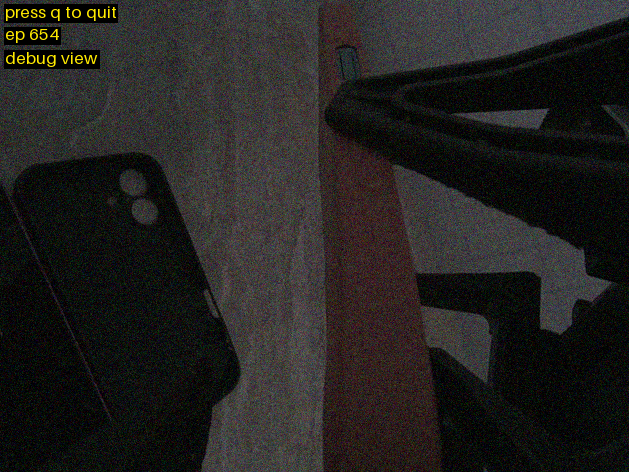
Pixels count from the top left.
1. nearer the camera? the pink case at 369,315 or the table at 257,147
pink case
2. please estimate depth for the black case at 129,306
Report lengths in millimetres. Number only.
199
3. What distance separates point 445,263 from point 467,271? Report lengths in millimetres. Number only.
33
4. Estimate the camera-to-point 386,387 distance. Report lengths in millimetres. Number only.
72
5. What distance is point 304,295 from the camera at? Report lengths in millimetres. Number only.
308
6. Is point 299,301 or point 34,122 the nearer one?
point 34,122
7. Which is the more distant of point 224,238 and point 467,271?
point 467,271
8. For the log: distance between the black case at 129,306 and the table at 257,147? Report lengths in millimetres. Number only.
162
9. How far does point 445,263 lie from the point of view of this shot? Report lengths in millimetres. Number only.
579
